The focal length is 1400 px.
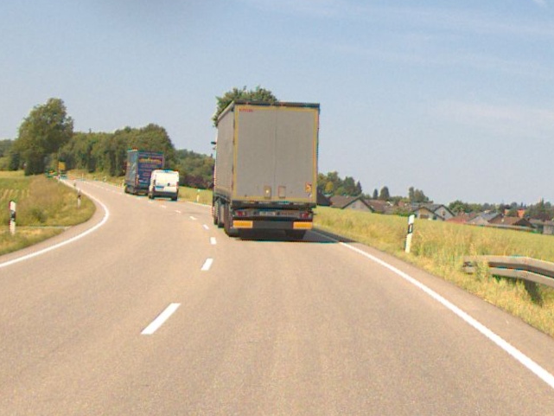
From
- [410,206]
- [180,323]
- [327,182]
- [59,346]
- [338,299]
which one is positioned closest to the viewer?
[59,346]

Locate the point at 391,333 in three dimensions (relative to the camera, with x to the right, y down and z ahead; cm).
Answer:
(127, 133, 1546)

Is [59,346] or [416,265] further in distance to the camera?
[416,265]

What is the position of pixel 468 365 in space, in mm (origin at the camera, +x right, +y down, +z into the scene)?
(1750, 1369, 12661)

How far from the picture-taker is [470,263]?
77.7 ft

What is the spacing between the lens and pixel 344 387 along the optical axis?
11.2 metres

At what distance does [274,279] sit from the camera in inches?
965

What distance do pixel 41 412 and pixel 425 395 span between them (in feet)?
9.41

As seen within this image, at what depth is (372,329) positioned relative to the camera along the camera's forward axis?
1613 centimetres

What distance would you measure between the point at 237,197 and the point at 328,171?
2754 mm

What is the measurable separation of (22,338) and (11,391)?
384 centimetres

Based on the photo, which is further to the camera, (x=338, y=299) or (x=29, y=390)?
(x=338, y=299)

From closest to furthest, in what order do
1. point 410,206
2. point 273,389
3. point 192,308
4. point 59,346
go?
point 273,389 < point 59,346 < point 192,308 < point 410,206

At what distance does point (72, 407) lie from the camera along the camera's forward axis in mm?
10139

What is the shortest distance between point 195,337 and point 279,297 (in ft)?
18.1

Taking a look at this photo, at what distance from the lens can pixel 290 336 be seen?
15.0 metres

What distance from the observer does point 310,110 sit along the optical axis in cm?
4059

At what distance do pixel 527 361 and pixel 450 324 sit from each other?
3696mm

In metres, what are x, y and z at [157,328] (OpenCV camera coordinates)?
(-1.35, 1.29, 16.00)

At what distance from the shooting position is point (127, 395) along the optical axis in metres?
10.7

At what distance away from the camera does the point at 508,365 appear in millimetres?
12472

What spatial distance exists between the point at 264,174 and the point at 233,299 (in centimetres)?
2054

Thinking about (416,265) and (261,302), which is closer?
(261,302)
